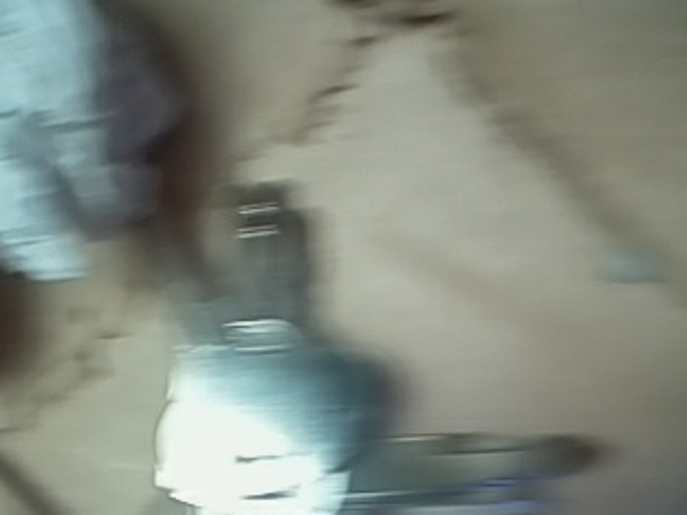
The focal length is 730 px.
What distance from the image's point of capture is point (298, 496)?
0.109m

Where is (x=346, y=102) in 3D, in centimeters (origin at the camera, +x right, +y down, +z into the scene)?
(0.1, -2.6, 12.4)

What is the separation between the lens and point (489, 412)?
0.109m

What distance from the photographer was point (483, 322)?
11.2cm

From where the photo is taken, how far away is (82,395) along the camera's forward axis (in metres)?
0.122

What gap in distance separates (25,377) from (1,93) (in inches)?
1.97

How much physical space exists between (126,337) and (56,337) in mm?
13

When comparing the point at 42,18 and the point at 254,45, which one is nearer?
the point at 42,18

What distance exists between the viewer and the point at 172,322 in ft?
0.401

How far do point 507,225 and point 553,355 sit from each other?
0.071 feet

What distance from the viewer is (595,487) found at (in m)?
0.104

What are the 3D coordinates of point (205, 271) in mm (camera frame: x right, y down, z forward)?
(-23, 2, 123)

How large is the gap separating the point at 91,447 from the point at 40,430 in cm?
1.0

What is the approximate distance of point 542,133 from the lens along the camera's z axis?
0.115 m

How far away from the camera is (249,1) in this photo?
0.131 metres

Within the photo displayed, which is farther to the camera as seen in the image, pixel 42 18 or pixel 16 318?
pixel 16 318

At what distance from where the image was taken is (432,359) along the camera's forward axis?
0.113 meters

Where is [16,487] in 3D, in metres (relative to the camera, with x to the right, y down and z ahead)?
(-0.056, 0.039, 0.120)

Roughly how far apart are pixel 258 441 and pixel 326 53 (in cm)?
6.5

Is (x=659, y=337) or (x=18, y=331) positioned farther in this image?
(x=18, y=331)
